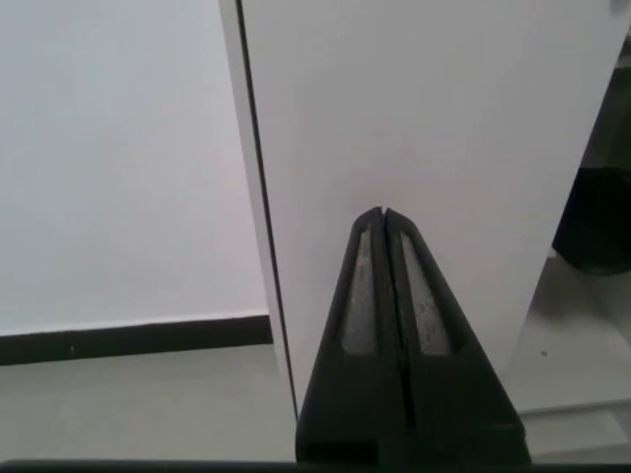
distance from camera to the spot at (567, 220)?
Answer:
47 cm
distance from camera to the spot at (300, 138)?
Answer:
27 cm
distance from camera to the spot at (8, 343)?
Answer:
77 cm
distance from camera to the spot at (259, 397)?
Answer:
72 cm
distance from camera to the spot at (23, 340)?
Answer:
77 cm
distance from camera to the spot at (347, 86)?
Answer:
25 cm
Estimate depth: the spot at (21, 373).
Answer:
78 cm
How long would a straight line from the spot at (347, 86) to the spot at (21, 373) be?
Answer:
82 cm
